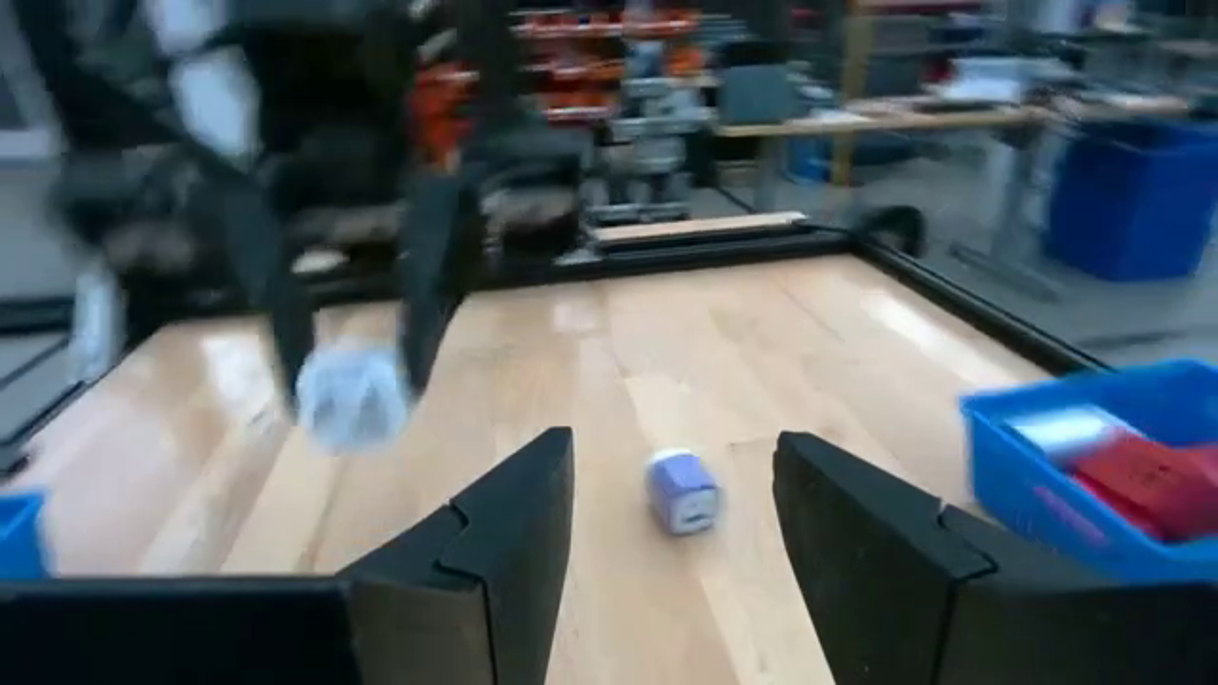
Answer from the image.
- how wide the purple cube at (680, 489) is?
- 1.4 in
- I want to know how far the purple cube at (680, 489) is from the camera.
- 12.1 in
